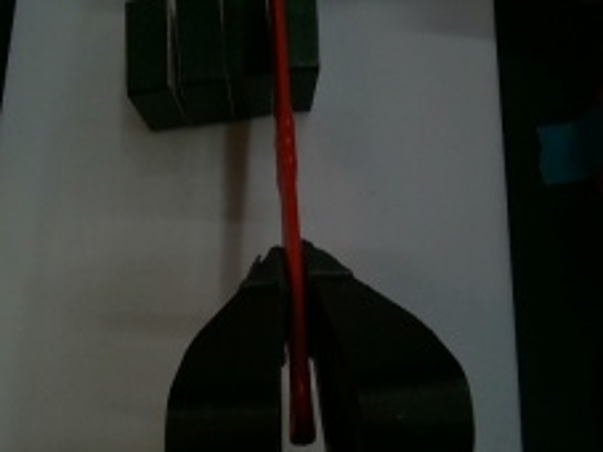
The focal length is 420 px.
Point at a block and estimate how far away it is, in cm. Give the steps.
Pixel: (150, 41)
Endpoints: (129, 67), (174, 61)
Apparent size = sqrt((174 - 129)^2 + (67 - 61)^2) = 45 px
Physical size: about 1.9 cm
Depth = focal length * physical size / apparent size = 420 * 1.9 / 45 = 17.7 cm
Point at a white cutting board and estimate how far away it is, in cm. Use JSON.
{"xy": [112, 243], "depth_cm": 20.8}
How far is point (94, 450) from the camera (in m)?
0.196
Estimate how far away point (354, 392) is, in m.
0.075
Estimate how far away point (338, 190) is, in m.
0.208
